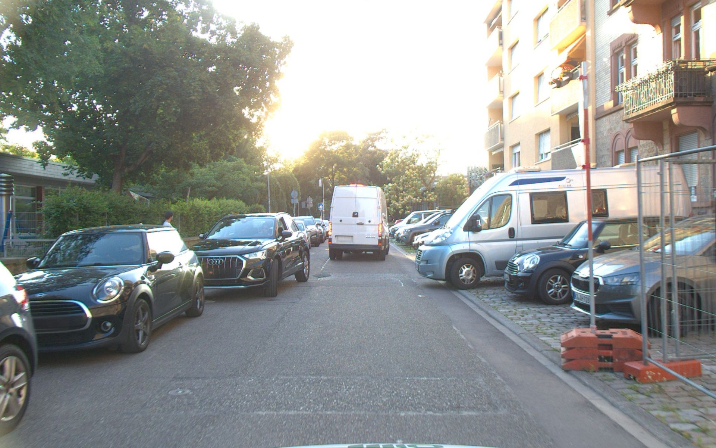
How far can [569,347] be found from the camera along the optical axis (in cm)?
620

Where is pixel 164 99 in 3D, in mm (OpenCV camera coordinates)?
(-7058, -4072, 21311)

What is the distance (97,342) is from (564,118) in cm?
2412

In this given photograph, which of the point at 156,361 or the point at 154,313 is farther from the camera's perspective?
the point at 154,313

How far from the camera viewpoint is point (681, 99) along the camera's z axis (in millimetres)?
15368

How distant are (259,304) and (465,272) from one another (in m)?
4.75

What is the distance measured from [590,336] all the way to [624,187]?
801 centimetres

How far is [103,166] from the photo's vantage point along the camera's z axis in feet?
76.9

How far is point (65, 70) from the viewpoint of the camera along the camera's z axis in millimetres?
11660

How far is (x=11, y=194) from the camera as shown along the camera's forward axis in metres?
22.4

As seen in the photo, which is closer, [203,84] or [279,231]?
[279,231]

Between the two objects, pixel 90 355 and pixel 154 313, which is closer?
pixel 90 355

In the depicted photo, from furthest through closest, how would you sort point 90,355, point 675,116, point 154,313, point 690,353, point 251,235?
1. point 675,116
2. point 251,235
3. point 154,313
4. point 90,355
5. point 690,353

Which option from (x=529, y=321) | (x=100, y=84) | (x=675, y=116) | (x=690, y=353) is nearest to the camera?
(x=690, y=353)

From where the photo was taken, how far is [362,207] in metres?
21.0

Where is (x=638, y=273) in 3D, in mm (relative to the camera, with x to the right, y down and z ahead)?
(3392, 619, 7440)

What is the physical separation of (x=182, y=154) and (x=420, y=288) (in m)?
14.3

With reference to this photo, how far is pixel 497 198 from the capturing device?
1487 centimetres

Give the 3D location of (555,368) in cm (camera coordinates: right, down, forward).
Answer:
(194, 142, 610)

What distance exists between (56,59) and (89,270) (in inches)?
242

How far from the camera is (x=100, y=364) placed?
6.29 metres

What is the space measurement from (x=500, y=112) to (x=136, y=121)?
2702 cm

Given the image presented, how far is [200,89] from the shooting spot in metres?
18.7
